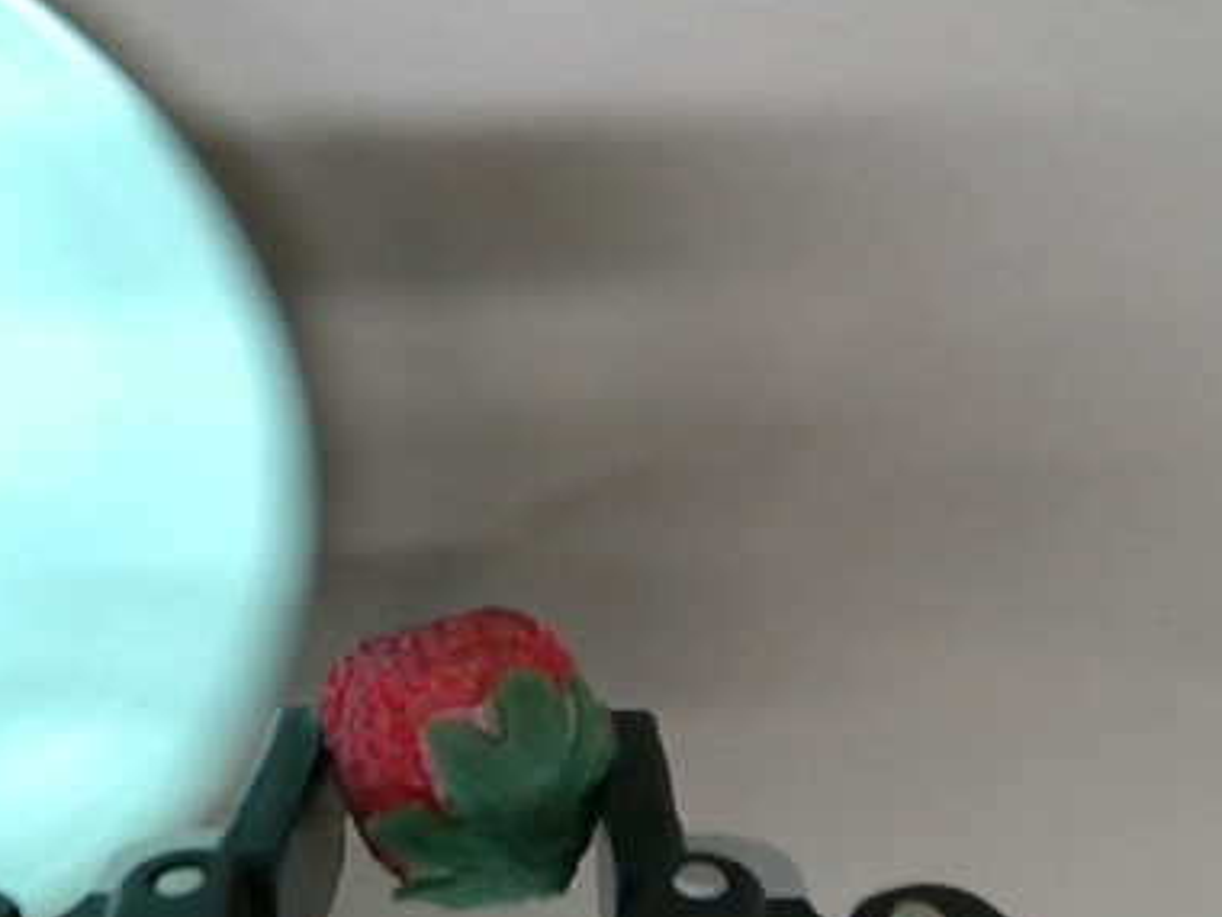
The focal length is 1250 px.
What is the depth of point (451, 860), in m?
0.13
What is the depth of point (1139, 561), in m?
0.24
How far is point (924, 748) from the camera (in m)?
0.24
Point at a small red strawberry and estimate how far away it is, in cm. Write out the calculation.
Position in the image: (464, 728)
Opposite edges: (437, 623), (518, 897)
Span in pixels = √((518 − 437)² + (897 − 623)²) = 286 px
Actual span ≈ 3.1 cm
Distance = focal length × actual span / span in pixels = 1250 × 3.1 / 286 = 13.5 cm
